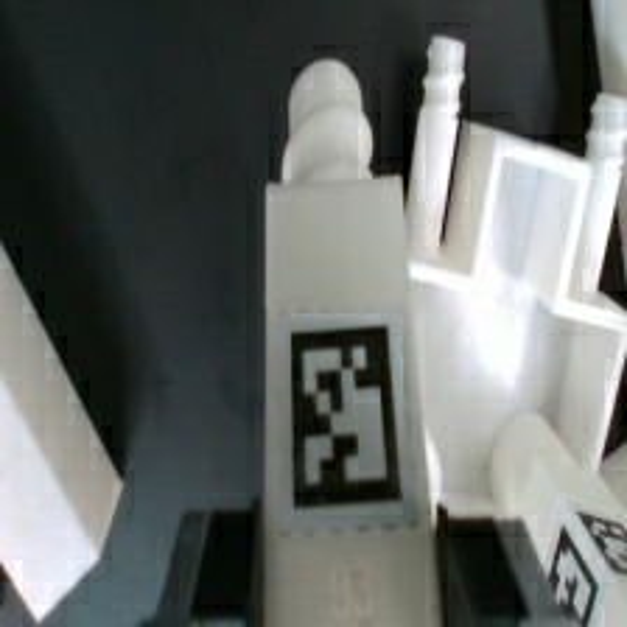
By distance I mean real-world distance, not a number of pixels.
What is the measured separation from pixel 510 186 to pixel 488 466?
7.6cm

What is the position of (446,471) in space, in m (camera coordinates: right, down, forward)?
(0.061, 0.044, 0.212)

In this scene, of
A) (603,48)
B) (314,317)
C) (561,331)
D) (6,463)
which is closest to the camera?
(314,317)

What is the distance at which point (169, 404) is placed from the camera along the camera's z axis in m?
0.20

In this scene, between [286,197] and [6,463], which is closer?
[286,197]

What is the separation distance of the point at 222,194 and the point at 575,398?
6.45 inches

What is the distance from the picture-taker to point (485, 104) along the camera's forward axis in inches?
7.35

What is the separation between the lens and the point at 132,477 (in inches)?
7.93

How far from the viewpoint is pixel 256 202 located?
185 mm

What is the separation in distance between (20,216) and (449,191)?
17.6cm

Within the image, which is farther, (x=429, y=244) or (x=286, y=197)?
(x=429, y=244)

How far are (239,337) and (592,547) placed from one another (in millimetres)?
141

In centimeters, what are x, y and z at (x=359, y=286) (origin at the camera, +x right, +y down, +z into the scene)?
(0.7, -0.2, 7.9)

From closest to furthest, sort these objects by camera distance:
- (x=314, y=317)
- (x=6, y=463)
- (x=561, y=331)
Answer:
1. (x=314, y=317)
2. (x=6, y=463)
3. (x=561, y=331)

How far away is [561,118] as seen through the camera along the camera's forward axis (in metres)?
0.19

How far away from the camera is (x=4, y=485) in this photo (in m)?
0.16

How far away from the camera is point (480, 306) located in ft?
0.65

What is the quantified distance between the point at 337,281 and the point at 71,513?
14.0 centimetres

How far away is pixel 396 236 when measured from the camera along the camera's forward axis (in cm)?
8.1

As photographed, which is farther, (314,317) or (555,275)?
(555,275)

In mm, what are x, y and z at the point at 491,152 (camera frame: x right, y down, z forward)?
(65, -33, 166)

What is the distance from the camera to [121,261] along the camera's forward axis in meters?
0.18

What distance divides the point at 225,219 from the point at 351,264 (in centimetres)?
11.5
